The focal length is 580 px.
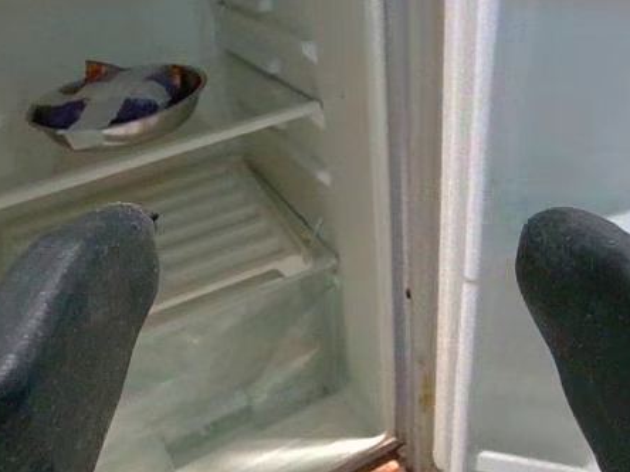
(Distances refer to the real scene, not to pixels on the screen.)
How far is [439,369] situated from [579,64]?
259 mm

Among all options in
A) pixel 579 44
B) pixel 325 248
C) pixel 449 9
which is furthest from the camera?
pixel 325 248

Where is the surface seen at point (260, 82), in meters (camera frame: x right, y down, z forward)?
(-0.063, -0.174, 0.645)

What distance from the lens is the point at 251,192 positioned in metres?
0.72

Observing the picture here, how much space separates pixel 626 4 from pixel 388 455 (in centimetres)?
58.8

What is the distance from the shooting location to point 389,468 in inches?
29.07

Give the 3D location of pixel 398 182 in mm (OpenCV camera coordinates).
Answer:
(69, -45, 486)

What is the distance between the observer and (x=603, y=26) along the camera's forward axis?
346 mm

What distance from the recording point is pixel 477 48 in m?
0.30

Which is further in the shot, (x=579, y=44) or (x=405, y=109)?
(x=405, y=109)

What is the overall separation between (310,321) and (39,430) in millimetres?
631

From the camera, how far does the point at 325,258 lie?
64.1cm

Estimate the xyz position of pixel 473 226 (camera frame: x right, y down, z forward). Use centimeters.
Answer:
(10.1, -0.6, 37.0)

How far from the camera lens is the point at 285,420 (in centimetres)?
74.9

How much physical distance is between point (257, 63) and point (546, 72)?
1.144 ft

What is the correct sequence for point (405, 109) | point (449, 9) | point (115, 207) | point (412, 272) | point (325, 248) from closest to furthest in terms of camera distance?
point (115, 207), point (449, 9), point (405, 109), point (412, 272), point (325, 248)

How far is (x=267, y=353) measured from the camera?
0.68m

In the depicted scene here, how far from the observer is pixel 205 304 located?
23.42 inches

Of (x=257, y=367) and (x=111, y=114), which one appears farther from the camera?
(x=257, y=367)

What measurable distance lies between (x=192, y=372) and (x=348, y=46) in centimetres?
38.7

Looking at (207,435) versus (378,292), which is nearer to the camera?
(378,292)

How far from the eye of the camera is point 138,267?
0.298 feet
